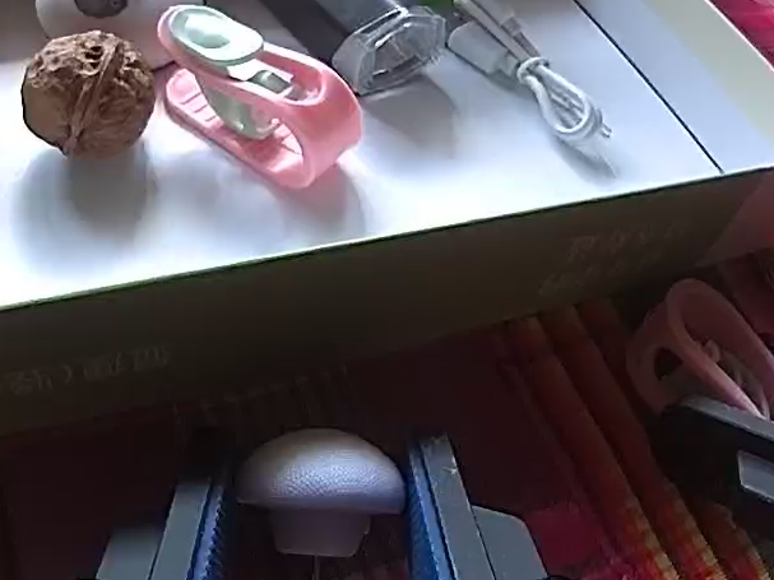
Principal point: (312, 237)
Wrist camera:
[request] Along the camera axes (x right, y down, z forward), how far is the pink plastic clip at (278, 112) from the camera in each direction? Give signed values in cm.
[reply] (-0.8, -2.7, 15.4)
